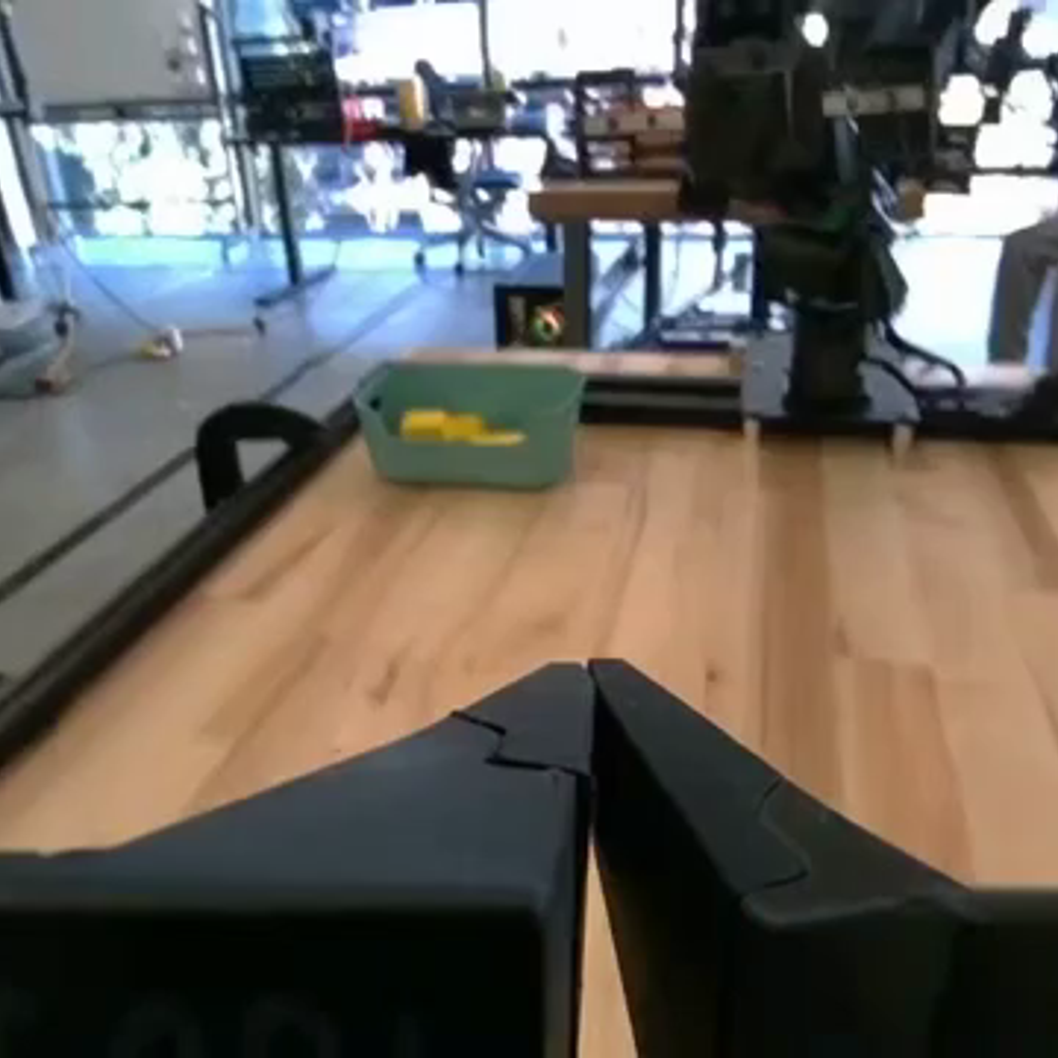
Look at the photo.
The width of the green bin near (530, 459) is 15 cm.
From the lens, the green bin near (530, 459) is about 65 cm away.
